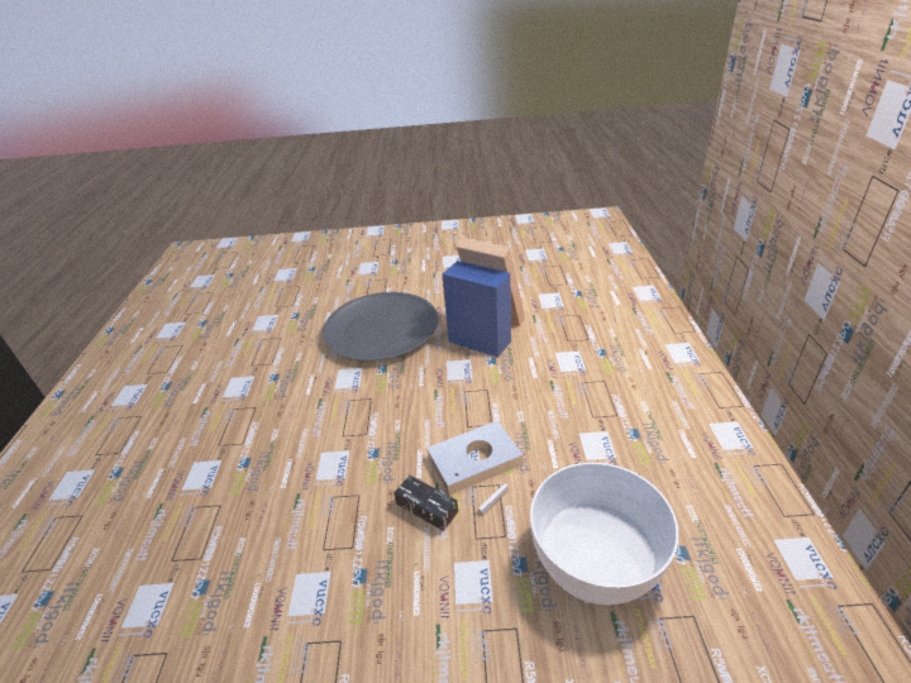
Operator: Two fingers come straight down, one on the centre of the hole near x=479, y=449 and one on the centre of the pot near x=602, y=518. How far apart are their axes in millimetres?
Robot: 165 millimetres.
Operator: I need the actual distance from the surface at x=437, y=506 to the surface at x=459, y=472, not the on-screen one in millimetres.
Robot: 53 millimetres.
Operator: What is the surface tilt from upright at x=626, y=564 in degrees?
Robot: 90°.
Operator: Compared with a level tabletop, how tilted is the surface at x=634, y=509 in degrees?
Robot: 70°.
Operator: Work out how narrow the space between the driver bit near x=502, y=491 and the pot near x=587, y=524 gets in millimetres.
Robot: 55 millimetres.
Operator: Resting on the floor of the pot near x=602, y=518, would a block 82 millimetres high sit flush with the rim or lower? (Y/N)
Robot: N.
